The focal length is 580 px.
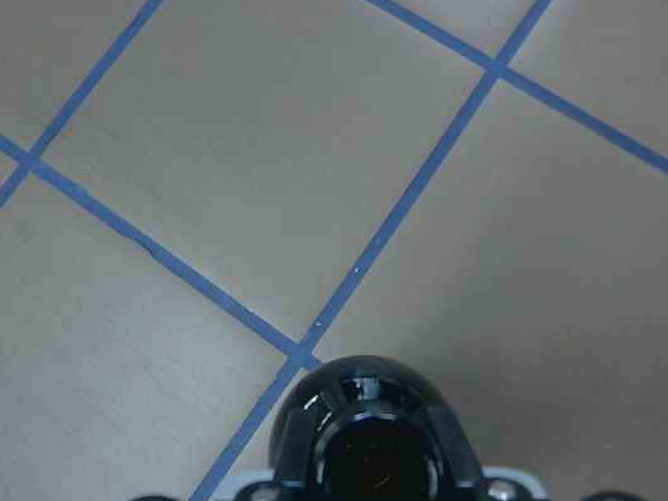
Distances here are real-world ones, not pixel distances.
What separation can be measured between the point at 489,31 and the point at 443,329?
0.213m

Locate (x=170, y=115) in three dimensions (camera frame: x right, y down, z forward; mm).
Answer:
(-118, -98, 412)

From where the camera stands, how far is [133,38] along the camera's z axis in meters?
0.424

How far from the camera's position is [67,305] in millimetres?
392

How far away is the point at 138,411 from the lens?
0.377m

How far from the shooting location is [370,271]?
38.3 cm

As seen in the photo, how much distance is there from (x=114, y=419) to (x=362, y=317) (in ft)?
0.575

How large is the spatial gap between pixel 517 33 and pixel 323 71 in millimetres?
140

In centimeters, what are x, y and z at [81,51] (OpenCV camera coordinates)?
(-18.9, -14.9, 42.5)

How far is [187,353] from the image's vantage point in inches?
15.03

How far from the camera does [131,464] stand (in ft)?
1.221

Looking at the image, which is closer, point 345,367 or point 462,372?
point 345,367

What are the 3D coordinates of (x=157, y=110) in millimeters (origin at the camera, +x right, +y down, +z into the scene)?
(-128, -102, 413)

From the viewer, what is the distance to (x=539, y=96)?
39.6 cm

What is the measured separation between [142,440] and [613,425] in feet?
0.970

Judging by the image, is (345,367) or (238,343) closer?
(345,367)

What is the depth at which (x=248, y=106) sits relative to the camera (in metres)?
0.409

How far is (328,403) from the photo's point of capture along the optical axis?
6.56 inches

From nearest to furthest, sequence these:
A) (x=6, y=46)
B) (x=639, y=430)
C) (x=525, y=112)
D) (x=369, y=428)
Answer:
(x=369, y=428) < (x=639, y=430) < (x=525, y=112) < (x=6, y=46)

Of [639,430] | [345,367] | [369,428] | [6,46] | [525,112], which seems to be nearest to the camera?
[369,428]

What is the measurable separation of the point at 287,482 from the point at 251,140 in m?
0.315

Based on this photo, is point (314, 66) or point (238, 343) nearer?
point (238, 343)

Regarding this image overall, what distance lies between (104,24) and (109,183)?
126 mm
